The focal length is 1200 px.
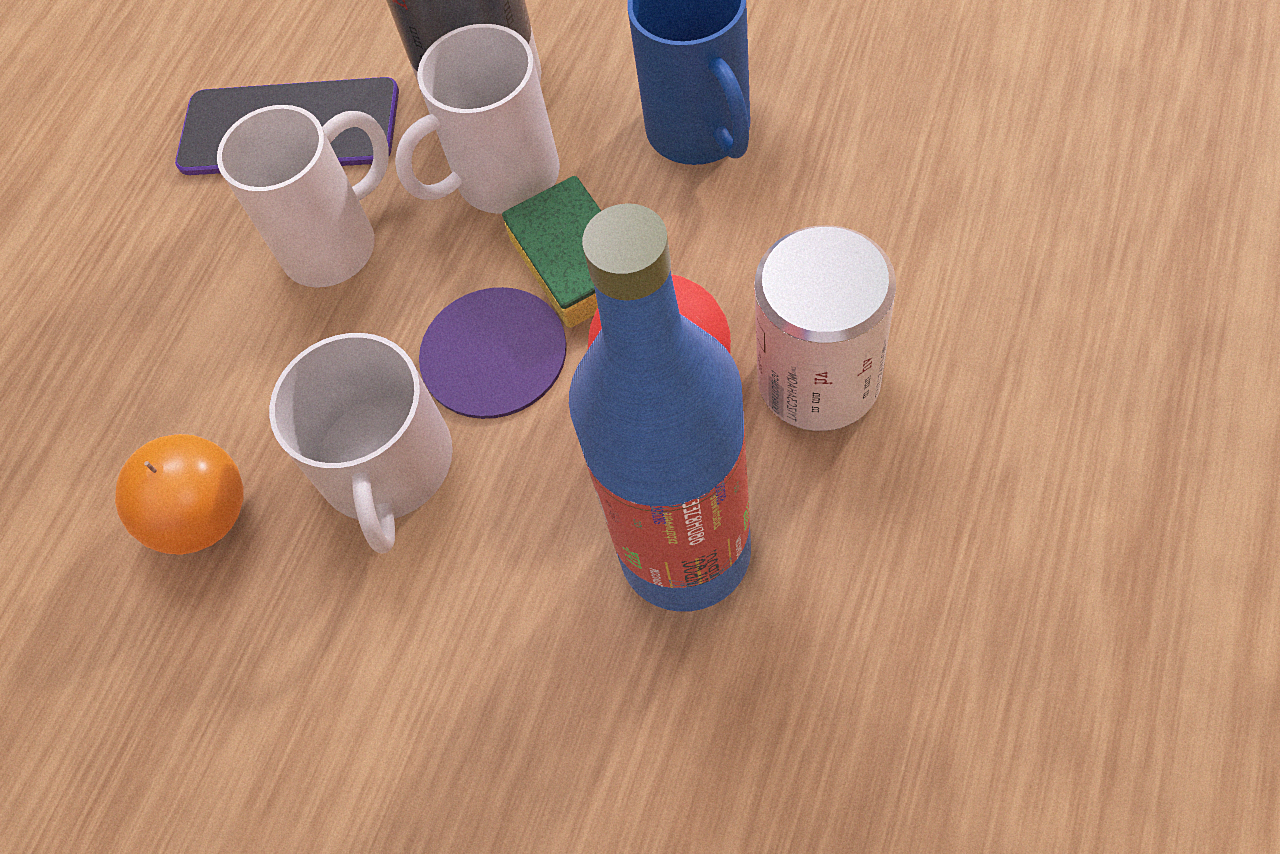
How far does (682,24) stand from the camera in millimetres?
793

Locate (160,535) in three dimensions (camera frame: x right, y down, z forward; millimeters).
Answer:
(-269, 61, 676)

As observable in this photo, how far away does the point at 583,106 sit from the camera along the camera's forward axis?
0.848 meters

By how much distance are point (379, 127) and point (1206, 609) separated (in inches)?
22.32

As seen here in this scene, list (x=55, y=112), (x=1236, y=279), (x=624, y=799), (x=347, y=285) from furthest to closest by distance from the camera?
1. (x=55, y=112)
2. (x=347, y=285)
3. (x=1236, y=279)
4. (x=624, y=799)

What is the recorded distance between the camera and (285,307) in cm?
79.6

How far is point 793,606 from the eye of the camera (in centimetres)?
66.8

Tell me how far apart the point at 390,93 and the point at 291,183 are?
0.591ft

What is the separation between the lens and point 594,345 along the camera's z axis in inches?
19.49

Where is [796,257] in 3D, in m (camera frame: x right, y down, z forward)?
(0.083, -0.090, 0.640)

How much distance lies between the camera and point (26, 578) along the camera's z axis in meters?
0.725

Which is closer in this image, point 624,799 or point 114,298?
point 624,799

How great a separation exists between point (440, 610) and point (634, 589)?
4.41 inches

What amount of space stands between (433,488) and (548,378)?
9.8cm

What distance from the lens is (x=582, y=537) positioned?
0.699m

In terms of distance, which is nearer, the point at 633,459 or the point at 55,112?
the point at 633,459

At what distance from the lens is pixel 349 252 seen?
78.4cm

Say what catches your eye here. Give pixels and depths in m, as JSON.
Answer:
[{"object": "sponge", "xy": [557, 246], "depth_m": 0.760}]
